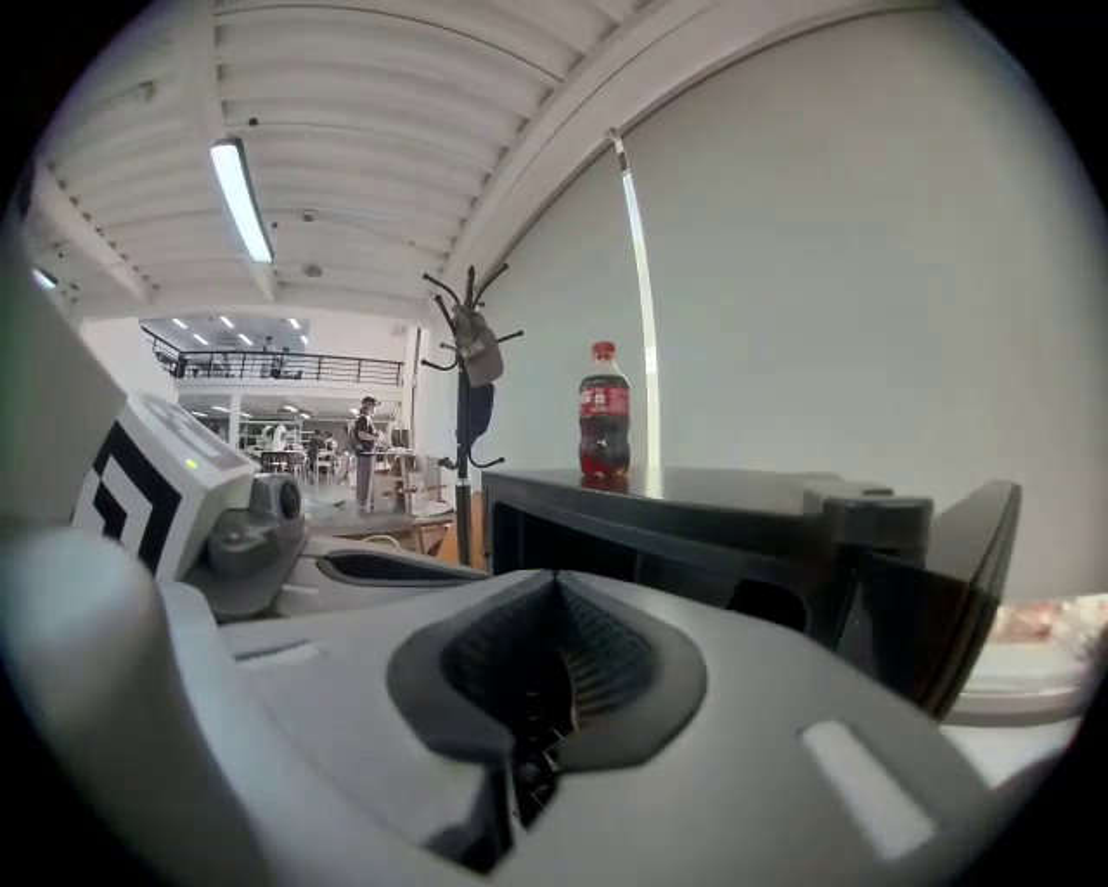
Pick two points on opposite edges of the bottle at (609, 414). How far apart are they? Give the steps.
Real size ≈ 5.8 cm
Edges: (579, 414), (629, 414)
Size in the image = 629 − 579 = 50 px
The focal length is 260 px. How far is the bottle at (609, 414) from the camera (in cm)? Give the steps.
Distance from the camera = focal length × real size / size in the image = 260 × 5.8 / 50 = 30.2 cm
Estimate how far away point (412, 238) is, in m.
1.812
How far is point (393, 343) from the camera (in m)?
6.570
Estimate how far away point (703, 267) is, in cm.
61.9
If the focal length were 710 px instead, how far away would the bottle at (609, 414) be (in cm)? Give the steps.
Distance from the camera = focal length × real size / size in the image = 710 × 5.8 / 50 = 82.4 cm
